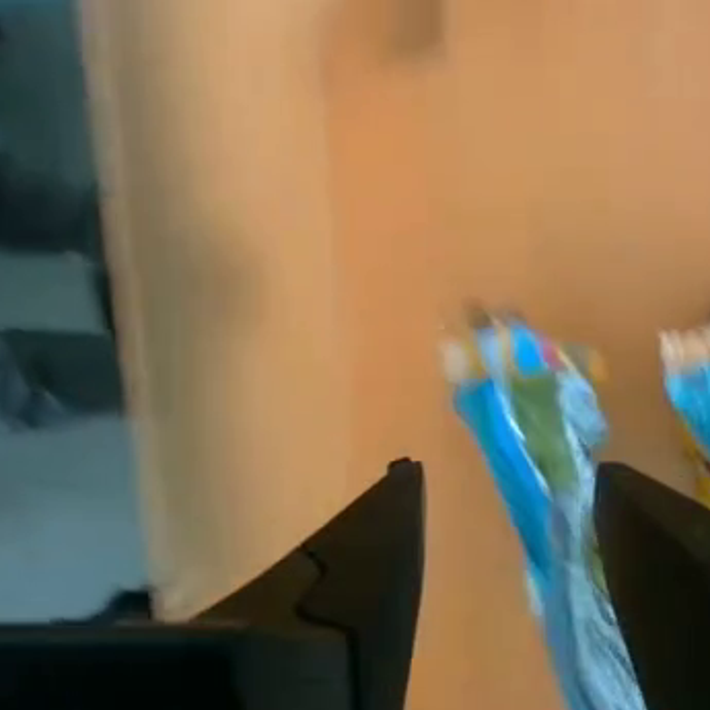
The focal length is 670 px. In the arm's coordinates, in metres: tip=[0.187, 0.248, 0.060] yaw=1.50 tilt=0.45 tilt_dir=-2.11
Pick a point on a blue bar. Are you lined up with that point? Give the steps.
Blue bar: pixel (540, 482)
Going straight down, the gripper lands at: (554, 448)
Offset right in the picture ≈ -0.002 m
Offset up in the picture ≈ -0.007 m
Picture right, in the arm's axes = (cos(yaw), sin(yaw)) = (cos(1.50), sin(1.50)) = (0.071, 0.997)
Picture up, in the arm's axes = (-sin(yaw), cos(yaw)) = (-0.997, 0.071)
Move = offset right × picture right + offset up × picture up = -0.002 × (0.071, 0.997) + (-0.007) × (-0.997, 0.071) = (0.007, -0.002) m
Goal = tip + move = (0.187, 0.248) + (0.007, -0.002) = (0.194, 0.246) m
Length of the move = √(0.007² + (-0.002)²) = 0.007 m
Lined up (within 0.02 m)? 0.007 < 0.02, so yes
